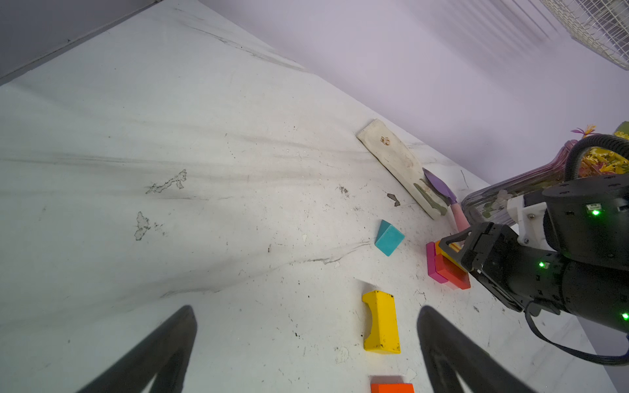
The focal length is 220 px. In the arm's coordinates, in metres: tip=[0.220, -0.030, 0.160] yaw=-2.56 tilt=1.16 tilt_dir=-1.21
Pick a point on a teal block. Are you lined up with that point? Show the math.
Teal block: pixel (390, 238)
Where the gripper would land if it went straight down: (233, 350)
Error right in the picture ≈ 0.210 m
Error up in the picture ≈ 0.139 m
Picture right, in the arm's axes = (cos(yaw), sin(yaw)) = (cos(-2.56), sin(-2.56)) = (-0.836, -0.549)
Picture up, in the arm's axes = (-sin(yaw), cos(yaw)) = (0.549, -0.836)
Move = error right · picture right + error up · picture up = 0.210 · (-0.836, -0.549) + 0.139 · (0.549, -0.836) = (-0.099, -0.231) m
Target = tip + move = (0.220, -0.030) + (-0.099, -0.231) = (0.121, -0.261) m
Distance to move = √((-0.099)² + (-0.231)²) = 0.251 m
Lined up (within 0.02 m)? 0.251 ≥ 0.02, so no
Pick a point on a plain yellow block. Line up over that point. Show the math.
Plain yellow block: pixel (383, 340)
Where the gripper would land if it went straight down: (233, 350)
Error right in the picture ≈ 0.152 m
Error up in the picture ≈ 0.009 m
Picture right, in the arm's axes = (cos(yaw), sin(yaw)) = (cos(-2.56), sin(-2.56)) = (-0.836, -0.549)
Picture up, in the arm's axes = (-sin(yaw), cos(yaw)) = (0.549, -0.836)
Move = error right · picture right + error up · picture up = 0.152 · (-0.836, -0.549) + 0.009 · (0.549, -0.836) = (-0.122, -0.091) m
Target = tip + move = (0.220, -0.030) + (-0.122, -0.091) = (0.098, -0.121) m
Distance to move = √((-0.122)² + (-0.091)²) = 0.152 m
Lined up before moving (within 0.02 m)? 0.152 ≥ 0.02, so no
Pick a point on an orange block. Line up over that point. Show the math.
Orange block: pixel (450, 272)
Where the gripper would land if it went straight down: (233, 350)
Error right in the picture ≈ 0.318 m
Error up in the picture ≈ 0.101 m
Picture right, in the arm's axes = (cos(yaw), sin(yaw)) = (cos(-2.56), sin(-2.56)) = (-0.836, -0.549)
Picture up, in the arm's axes = (-sin(yaw), cos(yaw)) = (0.549, -0.836)
Move = error right · picture right + error up · picture up = 0.318 · (-0.836, -0.549) + 0.101 · (0.549, -0.836) = (-0.210, -0.259) m
Target = tip + move = (0.220, -0.030) + (-0.210, -0.259) = (0.010, -0.289) m
Distance to move = √((-0.210)² + (-0.259)²) = 0.333 m
Lined up before moving (within 0.02 m)? 0.333 ≥ 0.02, so no
